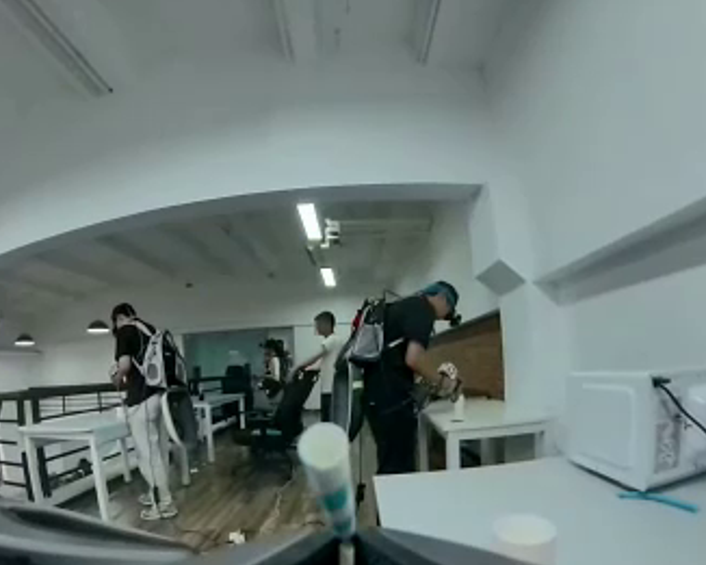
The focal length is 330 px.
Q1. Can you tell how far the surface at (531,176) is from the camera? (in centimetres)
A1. 173.4 cm.

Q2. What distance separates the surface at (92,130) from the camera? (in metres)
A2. 2.163 m.

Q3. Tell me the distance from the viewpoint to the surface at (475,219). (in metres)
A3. 2.126 m.

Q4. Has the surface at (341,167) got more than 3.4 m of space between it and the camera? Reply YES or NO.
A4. NO.

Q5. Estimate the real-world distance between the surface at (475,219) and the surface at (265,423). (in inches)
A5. 100.6 in.

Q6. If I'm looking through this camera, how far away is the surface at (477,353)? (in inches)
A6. 116.6 in.

